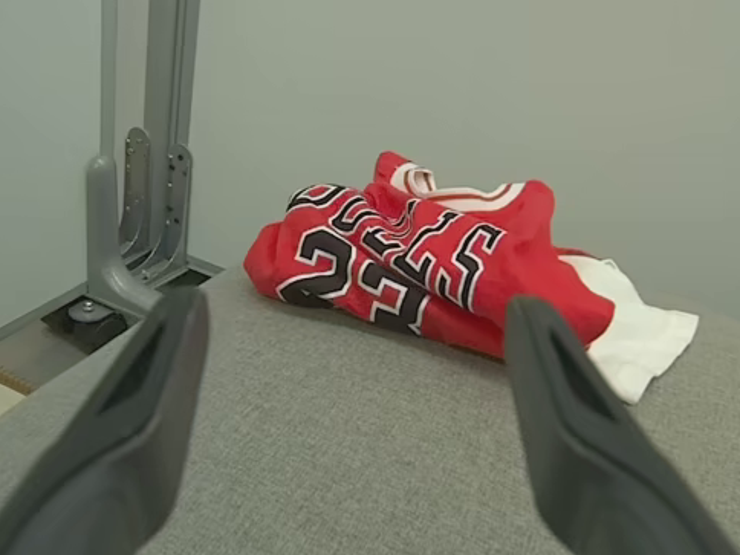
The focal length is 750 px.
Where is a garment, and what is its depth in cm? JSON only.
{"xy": [425, 266], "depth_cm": 37.2}
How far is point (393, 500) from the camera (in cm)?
29.3
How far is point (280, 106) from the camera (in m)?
0.78
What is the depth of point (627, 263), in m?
0.74
